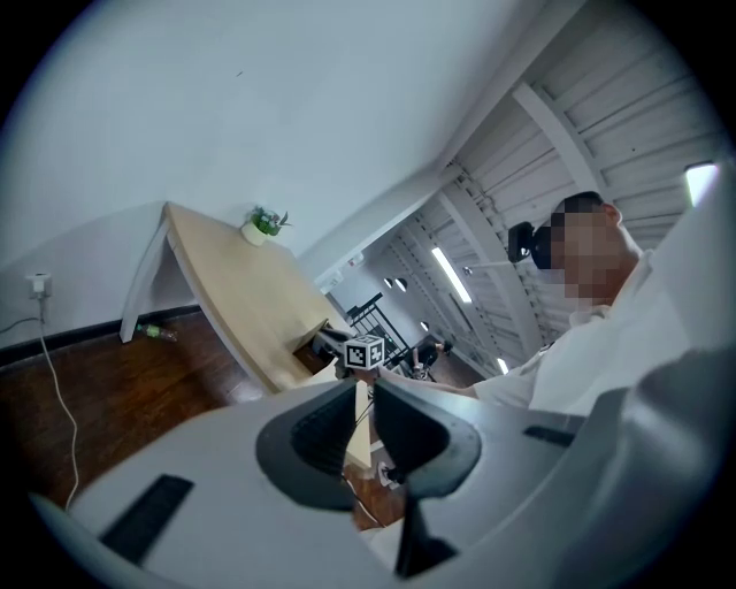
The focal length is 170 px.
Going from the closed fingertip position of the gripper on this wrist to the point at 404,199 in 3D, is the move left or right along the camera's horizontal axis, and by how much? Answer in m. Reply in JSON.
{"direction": "right", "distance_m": 0.394}

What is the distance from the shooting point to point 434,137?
1.03m

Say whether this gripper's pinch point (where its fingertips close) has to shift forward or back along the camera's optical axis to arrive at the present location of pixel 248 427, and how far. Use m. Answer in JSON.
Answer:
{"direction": "back", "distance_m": 0.057}

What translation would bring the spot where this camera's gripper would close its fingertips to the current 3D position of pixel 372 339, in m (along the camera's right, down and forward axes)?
(0.005, 0.058, 0.299)

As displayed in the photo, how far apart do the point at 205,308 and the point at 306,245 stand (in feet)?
4.15

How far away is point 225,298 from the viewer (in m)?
0.39

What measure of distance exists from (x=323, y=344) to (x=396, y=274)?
13.715 feet

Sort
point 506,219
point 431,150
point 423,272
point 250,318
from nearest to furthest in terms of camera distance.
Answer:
point 250,318 < point 431,150 < point 506,219 < point 423,272

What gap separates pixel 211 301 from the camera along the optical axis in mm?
342

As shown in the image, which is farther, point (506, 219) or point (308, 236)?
point (506, 219)

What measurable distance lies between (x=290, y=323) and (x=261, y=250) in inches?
18.34

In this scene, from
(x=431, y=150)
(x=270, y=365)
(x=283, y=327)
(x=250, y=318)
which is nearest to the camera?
(x=270, y=365)

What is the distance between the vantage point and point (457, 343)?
4.27 metres

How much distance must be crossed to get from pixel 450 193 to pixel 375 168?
138.5cm

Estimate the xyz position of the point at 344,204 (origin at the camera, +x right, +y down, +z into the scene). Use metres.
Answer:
(-0.174, -0.706, 1.268)

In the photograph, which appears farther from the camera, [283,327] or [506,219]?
[506,219]

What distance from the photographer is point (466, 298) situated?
270.9 cm

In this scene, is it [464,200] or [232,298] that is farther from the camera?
[464,200]

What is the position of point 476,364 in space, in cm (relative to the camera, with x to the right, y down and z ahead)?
(291.2, 186.4, 395.7)

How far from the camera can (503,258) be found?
1965 millimetres

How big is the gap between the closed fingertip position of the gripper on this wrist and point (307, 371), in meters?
0.47

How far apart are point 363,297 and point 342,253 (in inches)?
115.66

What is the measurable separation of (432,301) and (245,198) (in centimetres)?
444.8

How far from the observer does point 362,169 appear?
3.181ft

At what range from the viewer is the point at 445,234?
3.00m

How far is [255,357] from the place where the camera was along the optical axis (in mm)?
360

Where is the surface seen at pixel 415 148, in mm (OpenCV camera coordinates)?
(376, -1112, 1074)
